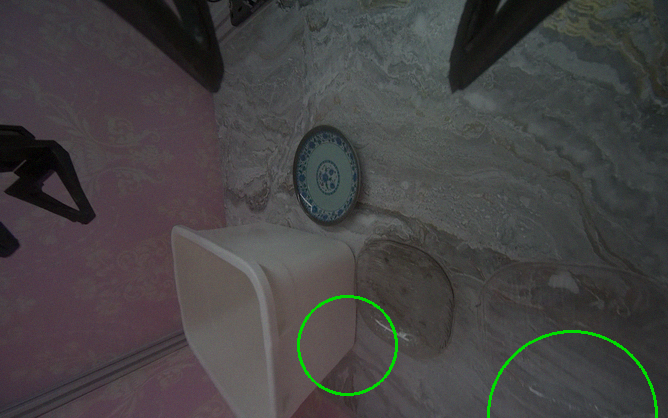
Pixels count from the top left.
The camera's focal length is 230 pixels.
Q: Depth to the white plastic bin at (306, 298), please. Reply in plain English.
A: The distance between the lens and the white plastic bin at (306, 298) is 0.293 m.
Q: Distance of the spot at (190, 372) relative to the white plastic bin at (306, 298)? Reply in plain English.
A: The estimated distance from the spot at (190, 372) to the white plastic bin at (306, 298) is 0.516 m.
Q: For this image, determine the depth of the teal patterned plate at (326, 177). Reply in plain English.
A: The teal patterned plate at (326, 177) appears at a camera distance of 0.397 m.
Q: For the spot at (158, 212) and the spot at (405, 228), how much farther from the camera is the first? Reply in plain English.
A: Compared with the spot at (405, 228), the spot at (158, 212) is farther from the lens by 0.313 m.
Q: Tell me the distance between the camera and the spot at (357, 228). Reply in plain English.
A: The spot at (357, 228) is at a depth of 0.372 m.
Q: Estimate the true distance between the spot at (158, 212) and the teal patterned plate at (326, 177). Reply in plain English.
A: The distance separating the spot at (158, 212) and the teal patterned plate at (326, 177) is roughly 0.519 m.
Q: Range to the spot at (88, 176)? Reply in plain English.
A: From the lens, the spot at (88, 176) is about 0.529 m away.
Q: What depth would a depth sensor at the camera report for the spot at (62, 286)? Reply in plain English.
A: From the viewpoint of this photo, the spot at (62, 286) is 0.514 m away.
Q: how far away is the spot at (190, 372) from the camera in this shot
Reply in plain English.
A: The spot at (190, 372) has a depth from the camera of 0.585 m.
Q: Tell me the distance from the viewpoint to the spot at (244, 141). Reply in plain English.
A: The z-distance from the camera to the spot at (244, 141) is 0.564 m.
